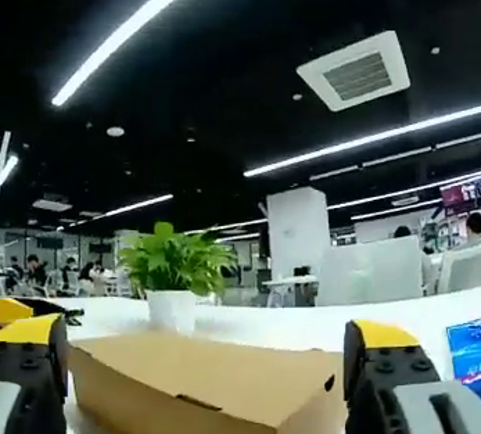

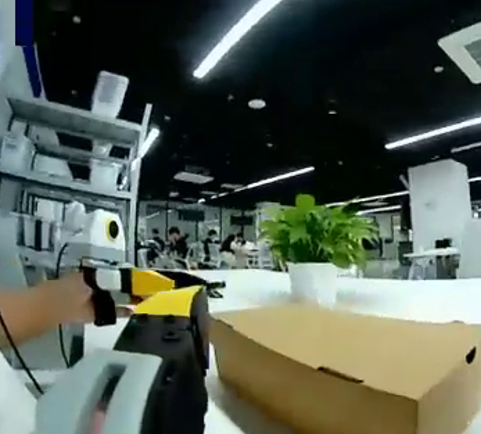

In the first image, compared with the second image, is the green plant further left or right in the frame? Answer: Left
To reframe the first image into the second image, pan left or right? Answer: Left
